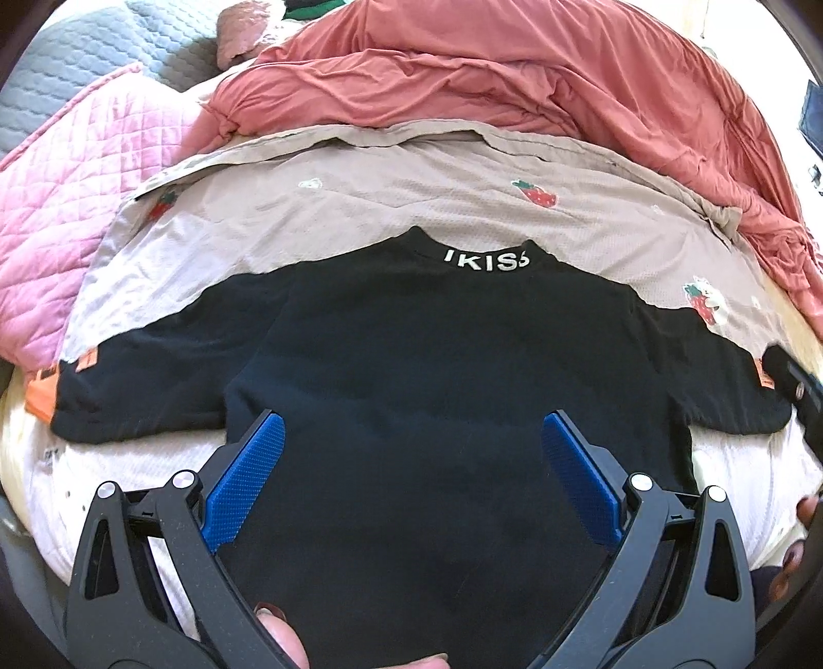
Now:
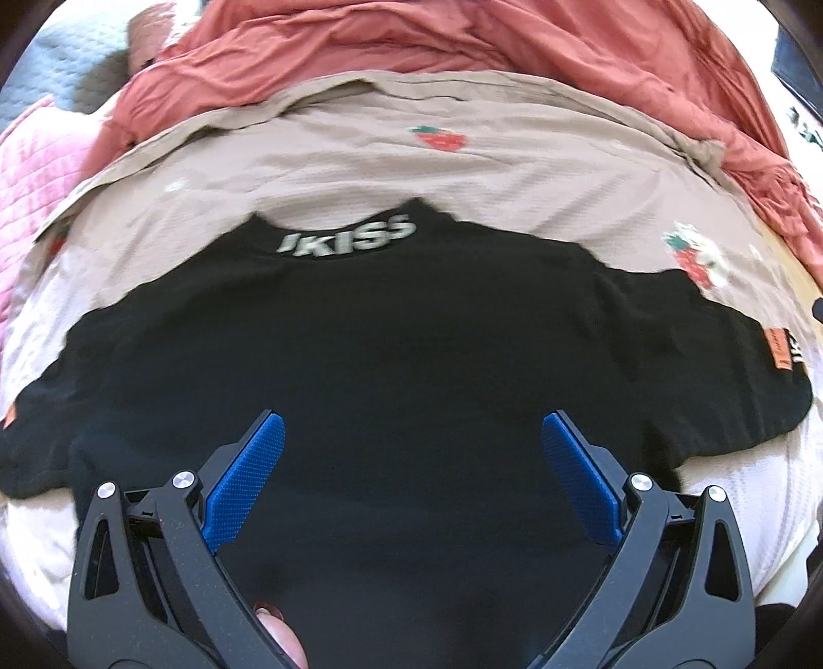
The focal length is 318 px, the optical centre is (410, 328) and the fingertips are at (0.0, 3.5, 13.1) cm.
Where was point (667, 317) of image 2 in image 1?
[682, 340]
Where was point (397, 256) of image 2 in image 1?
[521, 277]
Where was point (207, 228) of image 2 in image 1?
[361, 229]
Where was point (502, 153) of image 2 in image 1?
[579, 213]
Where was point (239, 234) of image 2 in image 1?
[407, 241]
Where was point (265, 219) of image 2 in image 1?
[426, 233]
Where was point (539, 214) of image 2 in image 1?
[604, 261]
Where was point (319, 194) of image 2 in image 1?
[459, 223]
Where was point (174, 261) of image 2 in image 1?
[329, 248]
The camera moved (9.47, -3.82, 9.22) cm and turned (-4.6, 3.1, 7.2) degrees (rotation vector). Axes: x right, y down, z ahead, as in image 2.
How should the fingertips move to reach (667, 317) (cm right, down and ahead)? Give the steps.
In image 1: (682, 340)
Lens distortion: too large to triangulate
Estimated depth ≈ 17.4 cm
Right of the camera ≈ 18.6 cm
Down from the camera ≈ -0.8 cm
From the fingertips = (right, down, depth) - fingertips = (18.6, -0.8, 17.4) - (0.0, 3.5, 13.1) = (18.6, -4.3, 4.3) cm
If I closed now, would that point be between the fingertips? no
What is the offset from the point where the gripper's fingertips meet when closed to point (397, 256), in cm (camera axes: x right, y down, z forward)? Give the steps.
In image 1: (521, 277)
Lens distortion: too large to triangulate
Estimated depth ≈ 20.2 cm
Right of the camera = (x - centre x) · depth / focal length = (397 - 410) · 20.2 / 318 = -0.8 cm
Down from the camera = (y - centre y) · depth / focal length = (256 - 328) · 20.2 / 318 = -4.6 cm
From the fingertips = (right, down, depth) - fingertips = (-0.8, -4.6, 20.2) - (0.0, 3.5, 13.1) = (-0.8, -8.1, 7.1) cm
If I closed now, would that point be between the fingertips? no
